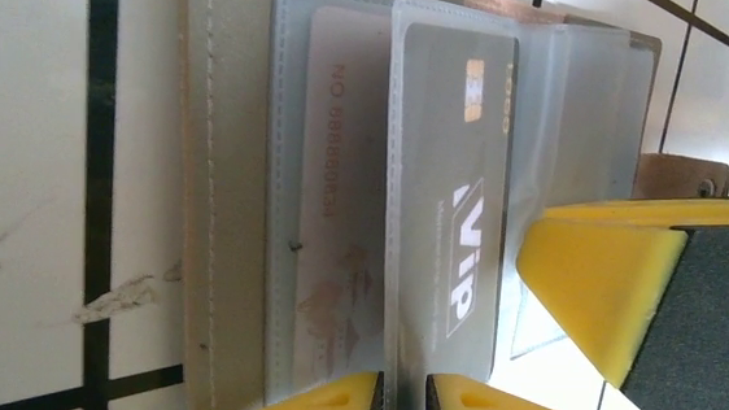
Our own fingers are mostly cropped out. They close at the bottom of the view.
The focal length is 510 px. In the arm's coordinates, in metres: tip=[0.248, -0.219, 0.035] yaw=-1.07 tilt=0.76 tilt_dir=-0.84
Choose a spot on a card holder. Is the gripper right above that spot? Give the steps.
Card holder: pixel (234, 155)
Where the gripper would land: (393, 386)
Error right in the image ≈ -0.019 m
Error up in the image ≈ 0.045 m
Image right, in the arm's axes = (cos(yaw), sin(yaw)) = (cos(-1.07), sin(-1.07)) = (0.480, -0.877)
Image up, in the arm's axes = (-sin(yaw), cos(yaw)) = (0.877, 0.480)
Move = error right · image right + error up · image up = -0.019 · (0.480, -0.877) + 0.045 · (0.877, 0.480) = (0.030, 0.038) m
Target = tip + move = (0.248, -0.219) + (0.030, 0.038) = (0.278, -0.181) m
Distance to move = √(0.030² + 0.038²) = 0.048 m
Lined up (within 0.02 m)? 0.048 ≥ 0.02, so no
